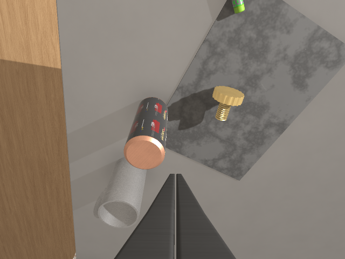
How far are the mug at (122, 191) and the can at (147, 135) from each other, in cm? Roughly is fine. I get 15 centimeters.
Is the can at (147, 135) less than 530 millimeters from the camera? Yep
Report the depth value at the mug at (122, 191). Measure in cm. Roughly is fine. About 38 centimeters.
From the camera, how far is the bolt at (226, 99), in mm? The camera is 351 millimeters from the bolt at (226, 99).
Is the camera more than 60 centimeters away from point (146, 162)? Nope
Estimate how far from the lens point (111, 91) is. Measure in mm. Somewhere near 399 millimeters.
